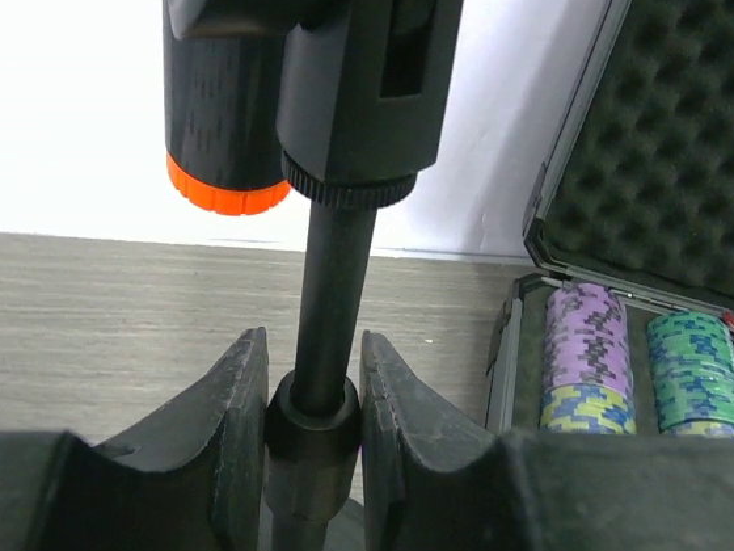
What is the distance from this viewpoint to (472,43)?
0.32 m

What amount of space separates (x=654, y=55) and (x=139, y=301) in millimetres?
303

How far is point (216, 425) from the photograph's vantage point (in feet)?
0.27

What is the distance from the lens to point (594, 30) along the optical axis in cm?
31.4

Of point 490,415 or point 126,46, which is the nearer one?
point 490,415

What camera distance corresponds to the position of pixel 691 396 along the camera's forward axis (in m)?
0.26

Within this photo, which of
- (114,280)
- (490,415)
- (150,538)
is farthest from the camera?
(114,280)

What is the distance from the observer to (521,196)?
0.39m

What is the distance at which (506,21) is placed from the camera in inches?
12.15

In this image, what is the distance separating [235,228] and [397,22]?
323mm

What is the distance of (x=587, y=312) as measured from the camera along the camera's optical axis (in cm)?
28.5

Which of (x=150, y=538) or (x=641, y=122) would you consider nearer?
(x=150, y=538)

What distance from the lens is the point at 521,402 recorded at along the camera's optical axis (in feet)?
0.83

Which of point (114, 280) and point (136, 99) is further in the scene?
point (114, 280)

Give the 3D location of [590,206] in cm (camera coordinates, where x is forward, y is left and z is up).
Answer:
(31.8, -12.1, 3.7)

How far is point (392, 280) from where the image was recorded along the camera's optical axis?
1.233ft

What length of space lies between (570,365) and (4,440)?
0.26 metres

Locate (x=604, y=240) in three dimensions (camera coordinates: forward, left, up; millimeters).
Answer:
(325, -131, 19)

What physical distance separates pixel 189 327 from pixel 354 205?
0.868ft

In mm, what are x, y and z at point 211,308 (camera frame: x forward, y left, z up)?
(338, 95, -20)

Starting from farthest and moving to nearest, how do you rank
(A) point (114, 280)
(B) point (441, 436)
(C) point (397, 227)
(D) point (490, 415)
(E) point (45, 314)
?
(C) point (397, 227) → (A) point (114, 280) → (E) point (45, 314) → (D) point (490, 415) → (B) point (441, 436)

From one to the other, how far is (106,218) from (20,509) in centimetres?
38.1

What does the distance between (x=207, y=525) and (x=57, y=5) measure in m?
0.31
